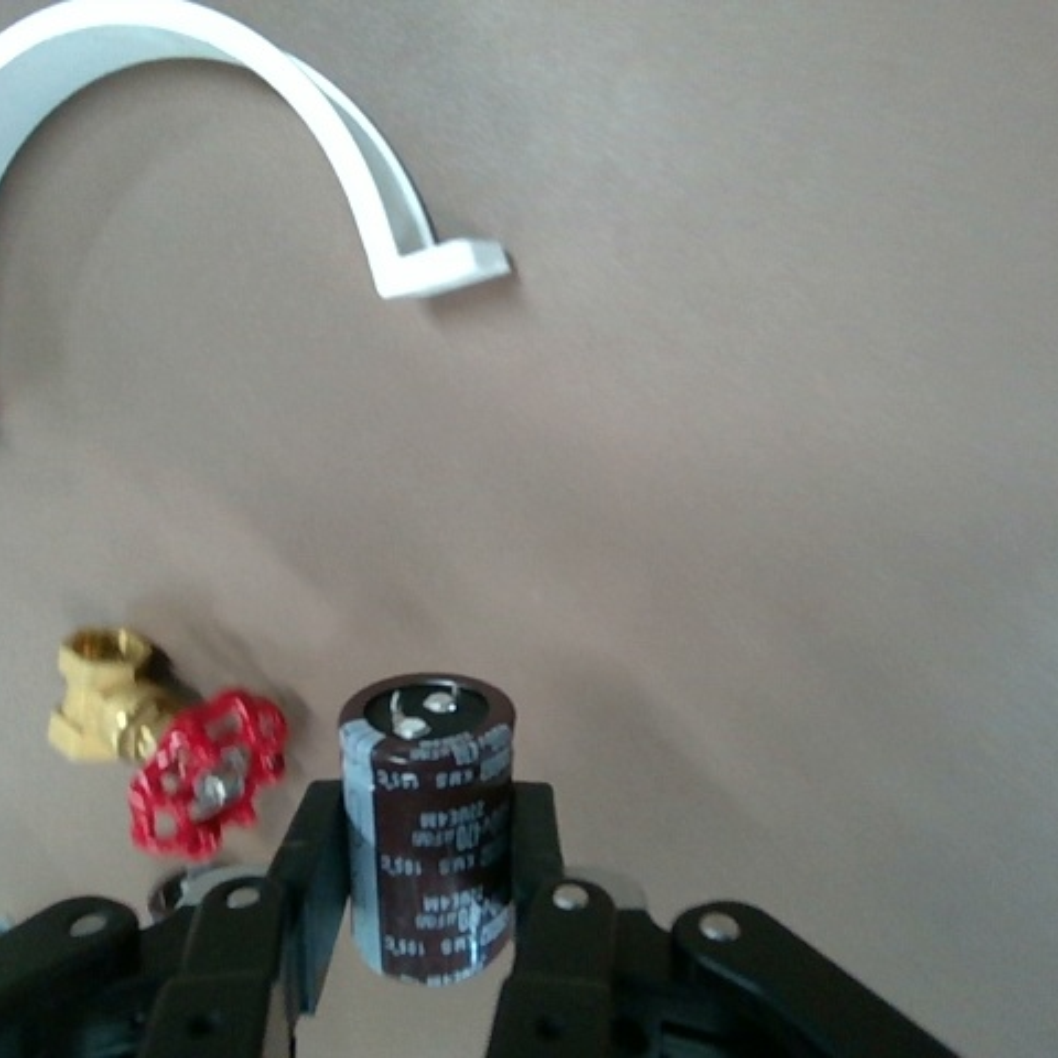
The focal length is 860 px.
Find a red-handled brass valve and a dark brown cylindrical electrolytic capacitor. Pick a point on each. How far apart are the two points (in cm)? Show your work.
Red-handled brass valve: at (206, 770), depth ≈ 22.6 cm
Dark brown cylindrical electrolytic capacitor: at (426, 739), depth ≈ 13.8 cm
Gap in the image plane ≈ 7.1 cm
Depth gap = 22.6 - 13.8 = 8.8 cm
Total distance = √(gap in the image plane² + depth gap²) = √(7.1² + 8.8²) = 11.3 cm
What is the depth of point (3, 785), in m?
0.30
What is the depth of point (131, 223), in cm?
24.2
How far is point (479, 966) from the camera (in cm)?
14.6
